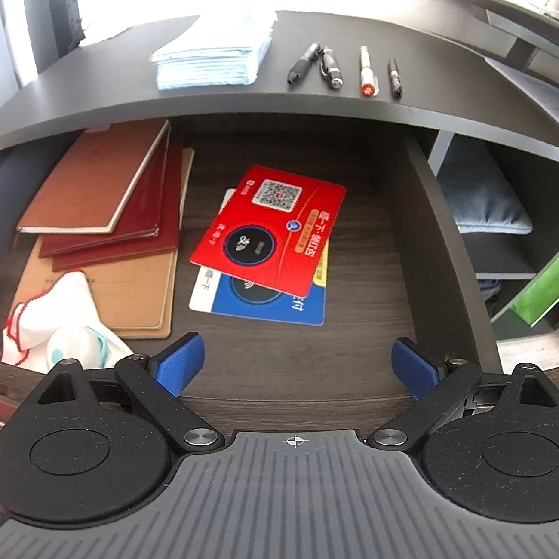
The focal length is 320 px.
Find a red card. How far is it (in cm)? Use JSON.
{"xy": [269, 237], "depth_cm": 31.3}
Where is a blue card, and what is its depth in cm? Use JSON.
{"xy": [219, 293], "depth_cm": 27.6}
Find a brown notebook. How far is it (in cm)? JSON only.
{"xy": [85, 193], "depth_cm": 30.1}
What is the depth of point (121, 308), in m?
0.255
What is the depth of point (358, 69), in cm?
26.3
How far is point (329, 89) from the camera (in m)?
0.227
